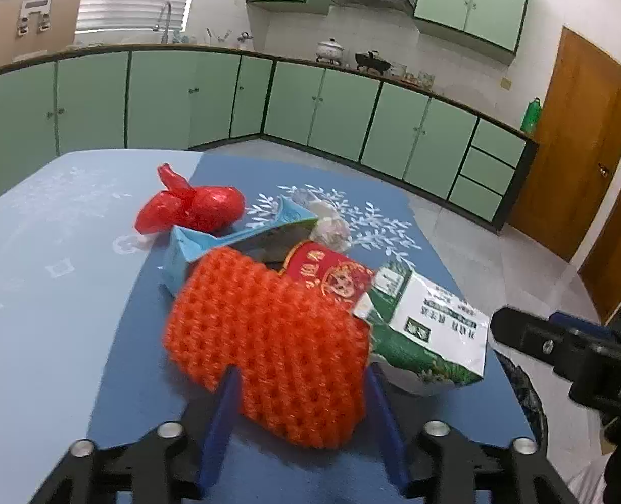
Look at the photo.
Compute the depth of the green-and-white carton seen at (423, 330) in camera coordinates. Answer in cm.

13.6

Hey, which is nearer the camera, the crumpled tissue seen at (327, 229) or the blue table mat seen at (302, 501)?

blue table mat

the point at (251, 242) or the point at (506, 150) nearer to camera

point at (251, 242)

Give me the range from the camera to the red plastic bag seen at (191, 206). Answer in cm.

24.5

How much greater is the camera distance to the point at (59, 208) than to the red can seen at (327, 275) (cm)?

7.6

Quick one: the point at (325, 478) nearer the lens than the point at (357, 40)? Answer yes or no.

yes

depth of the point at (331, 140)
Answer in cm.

235.0

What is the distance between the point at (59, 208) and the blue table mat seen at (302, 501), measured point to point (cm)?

36.0

